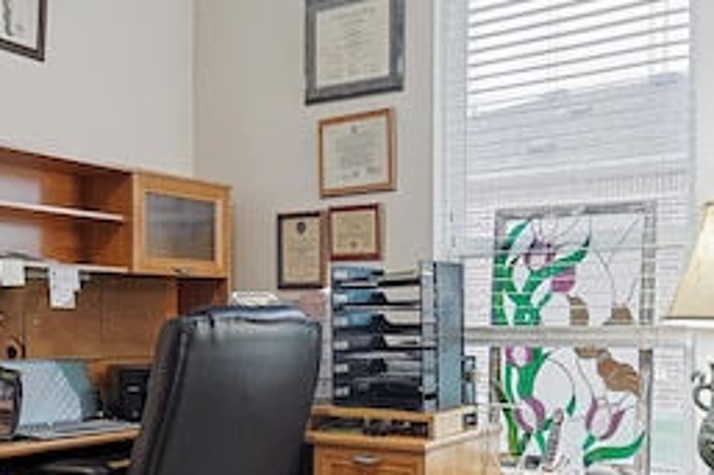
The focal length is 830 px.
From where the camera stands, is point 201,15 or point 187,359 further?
point 201,15

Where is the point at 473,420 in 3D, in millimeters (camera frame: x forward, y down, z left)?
(2544, 579, -370)

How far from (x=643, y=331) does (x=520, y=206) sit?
0.59m

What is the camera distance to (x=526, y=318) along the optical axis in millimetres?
2718

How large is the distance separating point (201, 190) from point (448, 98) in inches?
40.2

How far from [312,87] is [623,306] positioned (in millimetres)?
1501

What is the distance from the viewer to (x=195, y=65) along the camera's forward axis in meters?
3.79

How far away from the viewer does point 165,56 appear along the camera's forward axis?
369 centimetres

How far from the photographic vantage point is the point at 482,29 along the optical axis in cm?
296

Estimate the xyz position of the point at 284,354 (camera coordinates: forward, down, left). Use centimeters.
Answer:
(222, 32, 19)

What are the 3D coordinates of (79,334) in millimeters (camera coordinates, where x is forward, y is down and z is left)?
(3130, 371, 1017)

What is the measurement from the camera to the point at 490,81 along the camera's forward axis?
292cm

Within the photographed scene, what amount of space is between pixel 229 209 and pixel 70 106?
70 centimetres

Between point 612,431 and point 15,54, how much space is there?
2.46 metres

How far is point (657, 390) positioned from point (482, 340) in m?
0.61

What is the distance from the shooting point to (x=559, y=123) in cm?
275

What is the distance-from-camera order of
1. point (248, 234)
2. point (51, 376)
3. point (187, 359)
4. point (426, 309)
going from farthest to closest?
1. point (248, 234)
2. point (51, 376)
3. point (426, 309)
4. point (187, 359)

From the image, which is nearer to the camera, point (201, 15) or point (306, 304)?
point (306, 304)

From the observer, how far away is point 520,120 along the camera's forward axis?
2836 millimetres

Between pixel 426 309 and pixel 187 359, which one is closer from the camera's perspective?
pixel 187 359

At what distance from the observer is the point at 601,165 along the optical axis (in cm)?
263

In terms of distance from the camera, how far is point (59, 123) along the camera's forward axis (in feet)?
10.8

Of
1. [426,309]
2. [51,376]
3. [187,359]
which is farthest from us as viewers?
[51,376]
